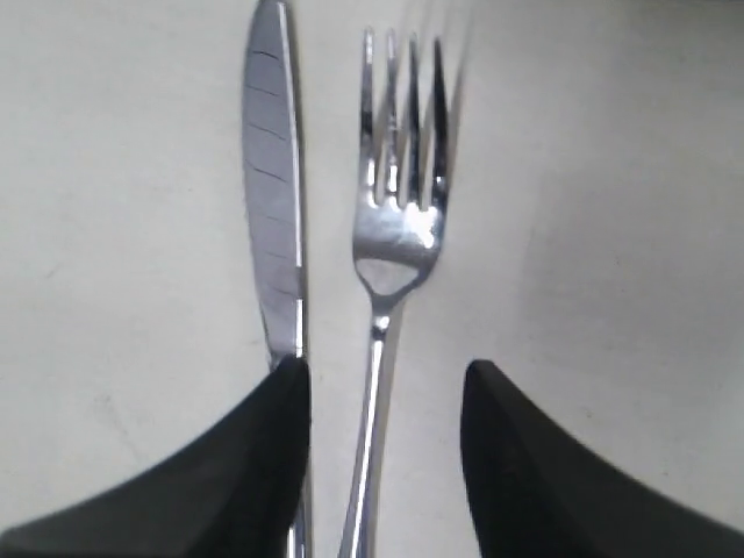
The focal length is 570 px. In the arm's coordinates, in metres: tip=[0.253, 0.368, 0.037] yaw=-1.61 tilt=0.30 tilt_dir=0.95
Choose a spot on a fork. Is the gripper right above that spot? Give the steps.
Fork: at (401, 222)
Going straight down, the gripper lands at: (413, 345)
Error right in the image ≈ -0.004 m
Error up in the image ≈ 0.036 m
Image right, in the arm's axes = (cos(yaw), sin(yaw)) = (cos(-1.61), sin(-1.61)) = (-0.039, -0.999)
Image up, in the arm's axes = (-sin(yaw), cos(yaw)) = (0.999, -0.039)
Move = error right · image right + error up · image up = -0.004 · (-0.039, -0.999) + 0.036 · (0.999, -0.039) = (0.036, 0.003) m
Target = tip + move = (0.253, 0.368) + (0.036, 0.003) = (0.289, 0.371) m
Length of the move = √(0.036² + 0.003²) = 0.036 m
Lined up (within 0.02 m)? 0.036 ≥ 0.02, so no
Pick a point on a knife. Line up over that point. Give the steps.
Knife: at (273, 198)
Going straight down, the gripper lands at: (413, 345)
Error right in the image ≈ -0.043 m
Error up in the image ≈ 0.040 m
Image right, in the arm's axes = (cos(yaw), sin(yaw)) = (cos(-1.61), sin(-1.61)) = (-0.039, -0.999)
Image up, in the arm's axes = (-sin(yaw), cos(yaw)) = (0.999, -0.039)
Move = error right · image right + error up · image up = -0.043 · (-0.039, -0.999) + 0.040 · (0.999, -0.039) = (0.042, 0.041) m
Target = tip + move = (0.253, 0.368) + (0.042, 0.041) = (0.295, 0.409) m
Length of the move = √(0.042² + 0.041²) = 0.059 m
Lined up before the move (within 0.02 m)? 0.059 ≥ 0.02, so no
